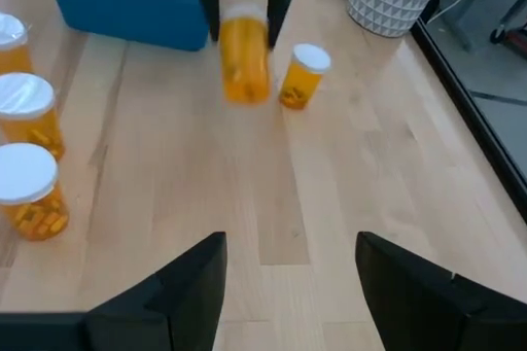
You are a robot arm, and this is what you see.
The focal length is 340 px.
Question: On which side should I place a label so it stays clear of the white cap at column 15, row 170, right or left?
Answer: right

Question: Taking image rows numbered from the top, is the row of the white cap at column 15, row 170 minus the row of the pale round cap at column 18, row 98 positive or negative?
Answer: positive

